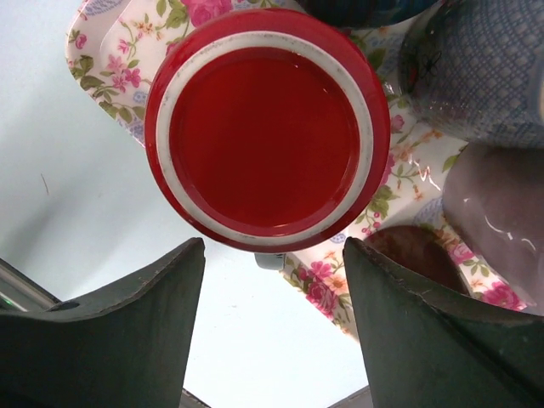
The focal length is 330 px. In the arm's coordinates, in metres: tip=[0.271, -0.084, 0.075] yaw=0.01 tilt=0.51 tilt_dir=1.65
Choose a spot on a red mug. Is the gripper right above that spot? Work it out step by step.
Red mug: at (267, 114)
Where the gripper would land: (278, 195)
Error right in the picture ≈ 0.000 m
Error up in the picture ≈ 0.059 m
Picture right, in the arm's axes = (cos(yaw), sin(yaw)) = (cos(0.01), sin(0.01)) = (1.000, 0.010)
Picture up, in the arm's axes = (-sin(yaw), cos(yaw)) = (-0.010, 1.000)
Move = error right × picture right + error up × picture up = 0.000 × (1.000, 0.010) + 0.059 × (-0.010, 1.000) = (-0.001, 0.059) m
Goal = tip + move = (0.271, -0.084) + (-0.001, 0.059) = (0.270, -0.025) m
Length of the move = √((-0.001)² + 0.059²) = 0.059 m
Lined up (within 0.02 m)? 0.059 ≥ 0.02, so no
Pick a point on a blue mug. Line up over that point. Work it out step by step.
Blue mug: at (471, 80)
Where the gripper would land: (278, 195)
Error right in the picture ≈ 0.070 m
Error up in the picture ≈ 0.068 m
Picture right, in the arm's axes = (cos(yaw), sin(yaw)) = (cos(0.01), sin(0.01)) = (1.000, 0.010)
Picture up, in the arm's axes = (-sin(yaw), cos(yaw)) = (-0.010, 1.000)
Move = error right × picture right + error up × picture up = 0.070 × (1.000, 0.010) + 0.068 × (-0.010, 1.000) = (0.069, 0.069) m
Goal = tip + move = (0.271, -0.084) + (0.069, 0.069) = (0.340, -0.015) m
Length of the move = √(0.069² + 0.069²) = 0.098 m
Already lined up (within 0.02 m)? 0.098 ≥ 0.02, so no
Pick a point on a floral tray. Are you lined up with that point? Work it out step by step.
Floral tray: at (120, 42)
Where the gripper would land: (278, 195)
Error right in the picture ≈ -0.084 m
Error up in the picture ≈ 0.088 m
Picture right, in the arm's axes = (cos(yaw), sin(yaw)) = (cos(0.01), sin(0.01)) = (1.000, 0.010)
Picture up, in the arm's axes = (-sin(yaw), cos(yaw)) = (-0.010, 1.000)
Move = error right × picture right + error up × picture up = -0.084 × (1.000, 0.010) + 0.088 × (-0.010, 1.000) = (-0.085, 0.087) m
Goal = tip + move = (0.271, -0.084) + (-0.085, 0.087) = (0.186, 0.003) m
Length of the move = √((-0.085)² + 0.087²) = 0.122 m
Lined up (within 0.02 m)? 0.122 ≥ 0.02, so no
